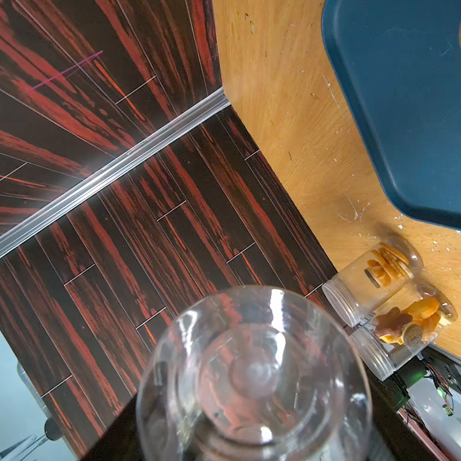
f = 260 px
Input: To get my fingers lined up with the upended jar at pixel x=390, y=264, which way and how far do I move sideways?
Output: Right 190 millimeters
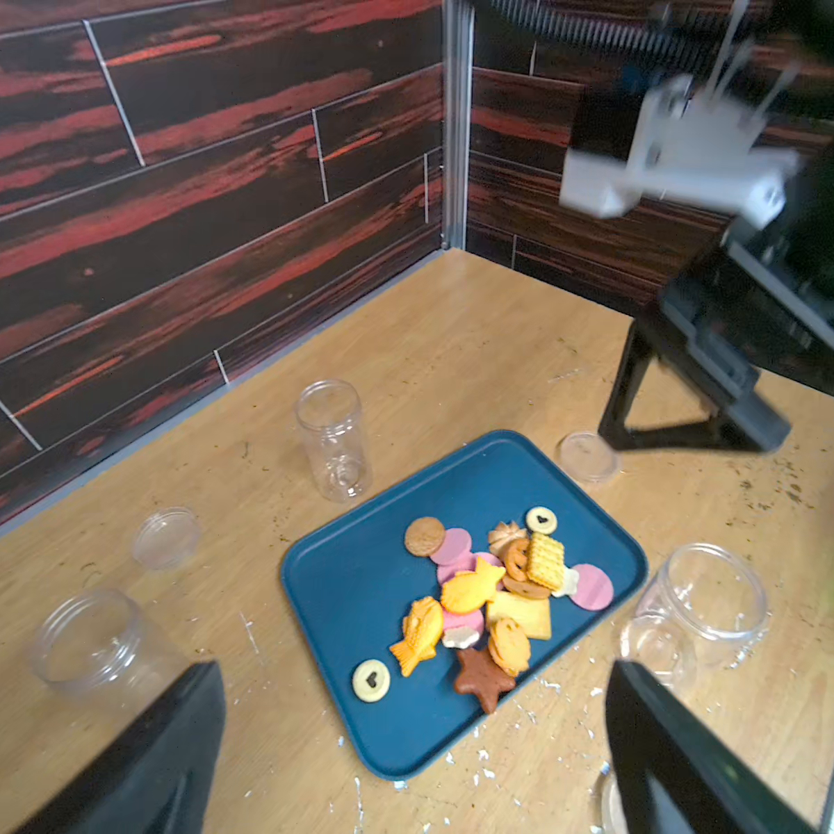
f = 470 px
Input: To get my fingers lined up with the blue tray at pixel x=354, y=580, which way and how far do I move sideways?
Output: Left 49 millimeters
